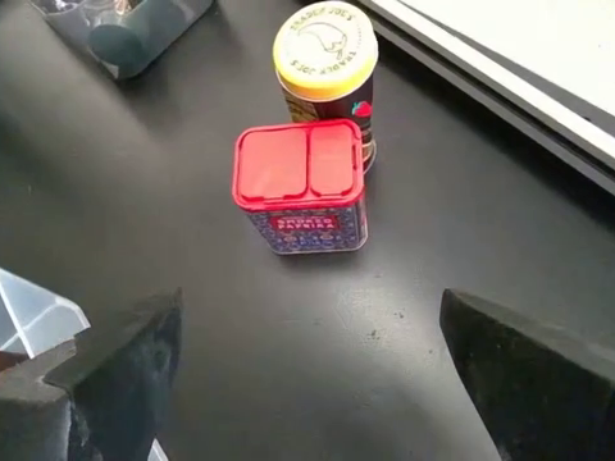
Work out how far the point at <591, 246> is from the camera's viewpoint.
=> 25.6 cm
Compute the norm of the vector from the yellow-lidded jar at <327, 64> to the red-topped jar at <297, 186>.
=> 5.8 cm
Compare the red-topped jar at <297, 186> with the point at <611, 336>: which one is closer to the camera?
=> the red-topped jar at <297, 186>
